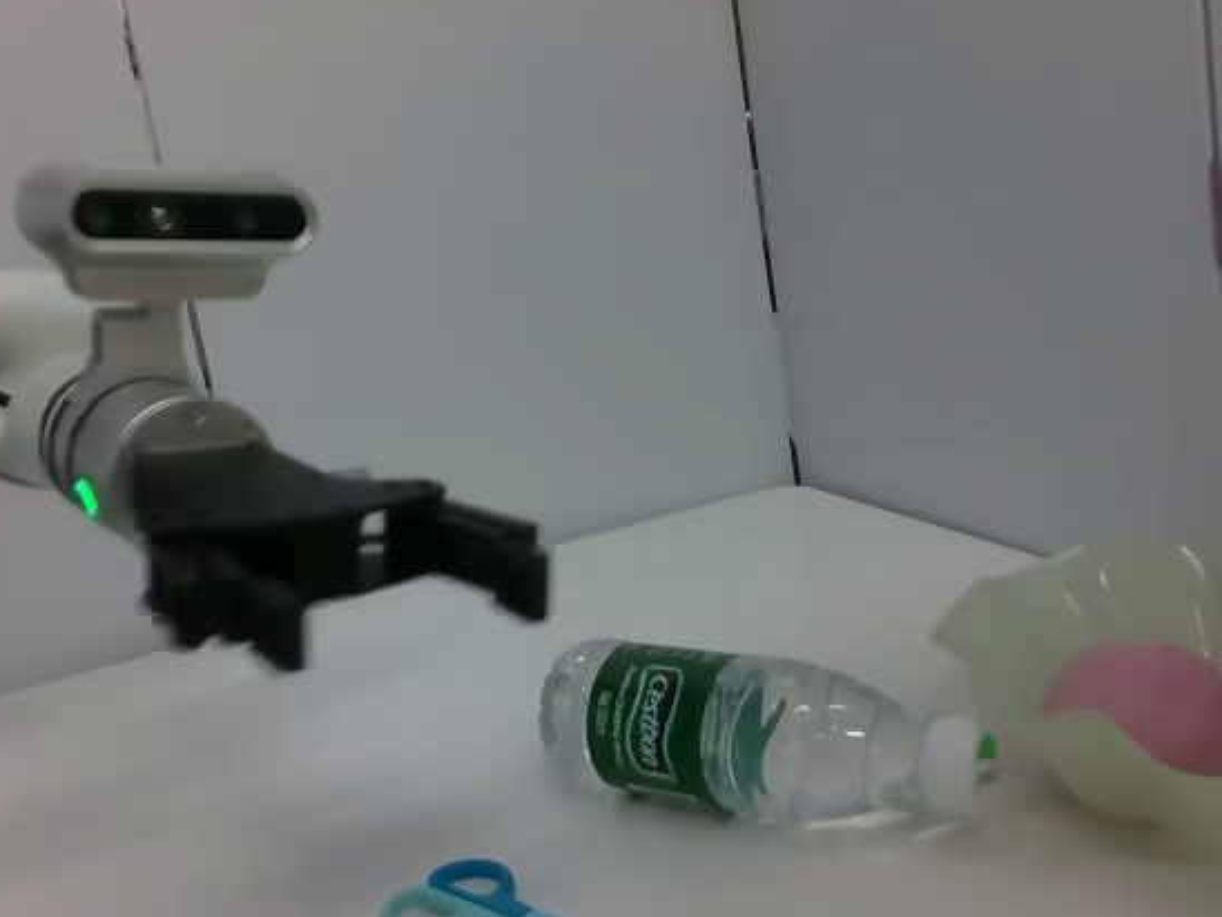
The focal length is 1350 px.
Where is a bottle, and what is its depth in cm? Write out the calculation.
Location: (772, 739)
Endpoints: (541, 715), (978, 761)
Apparent span = sqrt((978 - 541)^2 + (761 - 715)^2) = 439 px
True span: about 17.9 cm
Distance = focal length * true span / apparent span = 1350 * 17.9 / 439 = 55.0 cm
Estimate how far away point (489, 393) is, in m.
0.938
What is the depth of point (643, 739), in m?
0.528
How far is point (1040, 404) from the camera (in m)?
0.739
